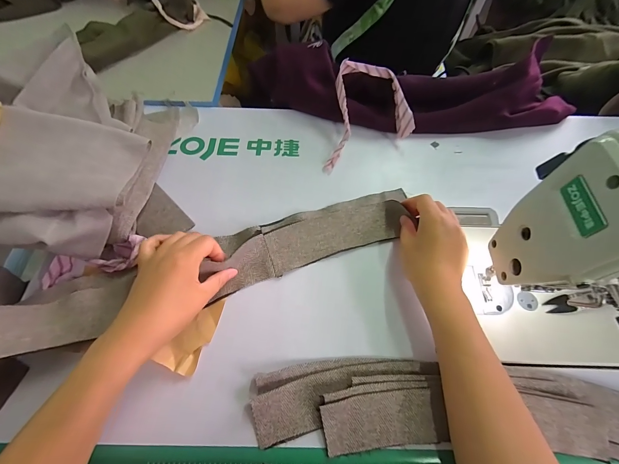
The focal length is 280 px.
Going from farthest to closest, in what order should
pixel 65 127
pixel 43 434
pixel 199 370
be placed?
pixel 65 127 → pixel 199 370 → pixel 43 434

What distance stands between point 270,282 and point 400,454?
0.224m

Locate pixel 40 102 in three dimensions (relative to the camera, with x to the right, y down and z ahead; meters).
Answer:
(-0.365, -0.176, 0.383)

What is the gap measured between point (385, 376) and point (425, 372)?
0.045 metres

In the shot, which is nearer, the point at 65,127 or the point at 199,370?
the point at 199,370

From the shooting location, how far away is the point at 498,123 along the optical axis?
18.88 inches

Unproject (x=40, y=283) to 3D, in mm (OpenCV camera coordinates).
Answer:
(-329, 63, 345)

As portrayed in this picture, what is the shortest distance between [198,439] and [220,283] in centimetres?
15.5

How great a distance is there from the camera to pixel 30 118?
0.350 m

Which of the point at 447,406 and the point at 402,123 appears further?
the point at 402,123

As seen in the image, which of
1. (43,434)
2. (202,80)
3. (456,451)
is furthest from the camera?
(202,80)

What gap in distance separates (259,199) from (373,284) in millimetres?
205

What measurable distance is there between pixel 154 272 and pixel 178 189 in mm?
174

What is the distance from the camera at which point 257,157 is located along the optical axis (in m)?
0.461

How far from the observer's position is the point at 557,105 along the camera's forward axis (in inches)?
18.78

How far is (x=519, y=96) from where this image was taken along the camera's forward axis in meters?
0.470

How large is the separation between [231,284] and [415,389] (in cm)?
23.8

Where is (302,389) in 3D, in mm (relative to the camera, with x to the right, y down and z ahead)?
(-7, 168, 301)

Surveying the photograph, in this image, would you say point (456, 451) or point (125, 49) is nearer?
point (456, 451)

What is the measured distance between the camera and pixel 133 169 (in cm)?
36.7

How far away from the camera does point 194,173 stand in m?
0.437

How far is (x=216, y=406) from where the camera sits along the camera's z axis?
0.969 feet

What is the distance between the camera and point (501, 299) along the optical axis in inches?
13.87
